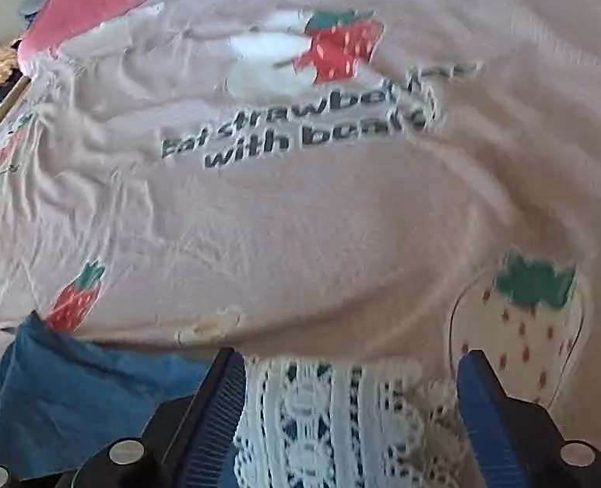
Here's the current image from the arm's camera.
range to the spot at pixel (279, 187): 0.283m
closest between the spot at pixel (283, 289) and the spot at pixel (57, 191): the spot at pixel (283, 289)
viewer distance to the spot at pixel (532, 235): 0.179m
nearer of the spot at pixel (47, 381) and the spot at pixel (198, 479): the spot at pixel (198, 479)
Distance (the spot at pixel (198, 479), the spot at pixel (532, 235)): 0.159m
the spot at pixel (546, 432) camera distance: 0.076m
